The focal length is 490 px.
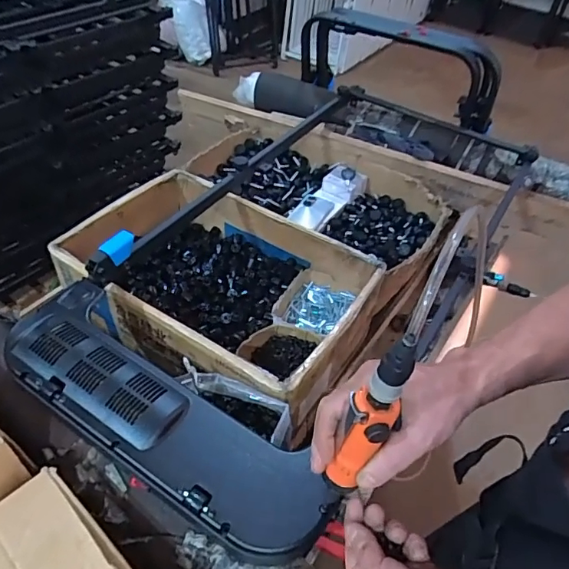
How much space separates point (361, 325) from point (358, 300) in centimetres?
8.8

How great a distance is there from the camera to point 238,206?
1.004 m

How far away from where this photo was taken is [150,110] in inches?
78.78

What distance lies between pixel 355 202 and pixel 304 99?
1.435 feet

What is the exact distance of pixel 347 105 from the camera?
127.1 cm

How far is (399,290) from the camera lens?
1039 mm

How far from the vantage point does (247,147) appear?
129.3 centimetres

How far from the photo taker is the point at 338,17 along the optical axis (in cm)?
125.8

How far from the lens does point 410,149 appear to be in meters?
1.170

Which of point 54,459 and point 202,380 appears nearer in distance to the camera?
point 54,459

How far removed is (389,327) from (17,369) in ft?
2.356

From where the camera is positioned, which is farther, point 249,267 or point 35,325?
point 249,267

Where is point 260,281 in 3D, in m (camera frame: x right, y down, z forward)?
(-0.050, -0.007, 1.010)

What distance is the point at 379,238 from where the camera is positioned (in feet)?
3.690

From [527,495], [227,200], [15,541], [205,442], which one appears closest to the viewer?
[527,495]

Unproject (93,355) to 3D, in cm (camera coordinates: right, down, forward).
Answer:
(-25.0, 9.3, 64.2)

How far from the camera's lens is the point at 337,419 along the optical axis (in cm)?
41.8

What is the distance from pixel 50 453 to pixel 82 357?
12.0 cm

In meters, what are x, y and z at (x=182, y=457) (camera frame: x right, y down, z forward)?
(-0.117, 0.197, 0.558)

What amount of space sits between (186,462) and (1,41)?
135.4 centimetres

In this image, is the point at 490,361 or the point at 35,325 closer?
the point at 490,361

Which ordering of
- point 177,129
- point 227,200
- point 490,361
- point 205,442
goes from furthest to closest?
1. point 177,129
2. point 227,200
3. point 205,442
4. point 490,361

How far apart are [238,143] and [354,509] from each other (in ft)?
3.302
